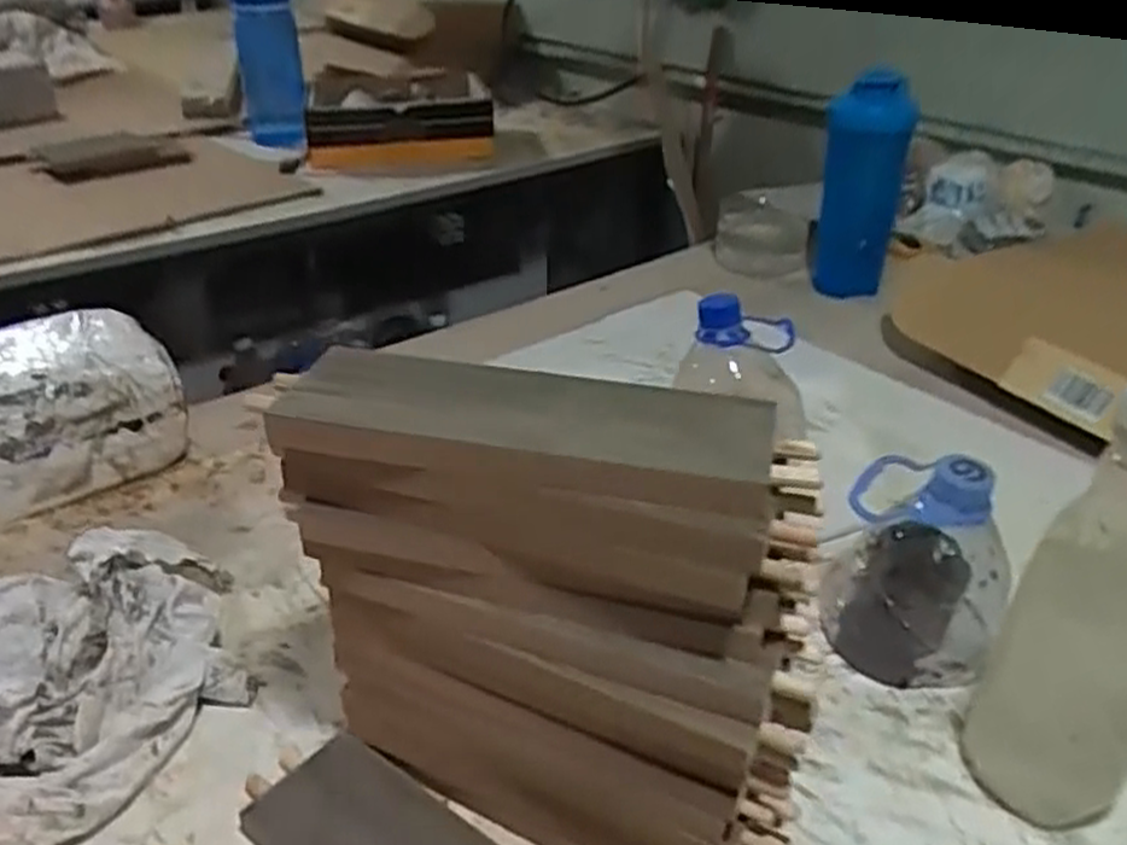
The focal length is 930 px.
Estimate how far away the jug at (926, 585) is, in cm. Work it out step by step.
Edges: (902, 455), (902, 688)
Physical span: about 13.3 cm
Apparent span = 688 - 455 = 233 px
Distance from the camera = focal length * physical span / apparent span = 930 * 13.3 / 233 = 53.1 cm
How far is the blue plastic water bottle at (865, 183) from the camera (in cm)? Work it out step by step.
Edges: (877, 67), (853, 297)
Physical span: about 20.8 cm
Apparent span = sqrt((877 - 853)^2 + (297 - 67)^2) = 231 px
Distance from the camera = focal length * physical span / apparent span = 930 * 20.8 / 231 = 83.7 cm
